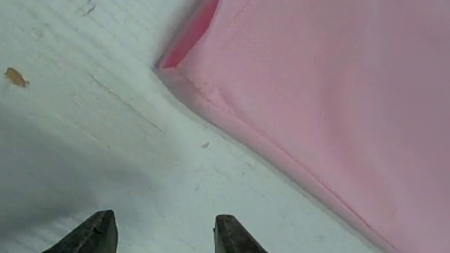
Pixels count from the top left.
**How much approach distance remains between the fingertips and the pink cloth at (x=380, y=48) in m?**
0.087

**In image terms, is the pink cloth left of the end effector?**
No.

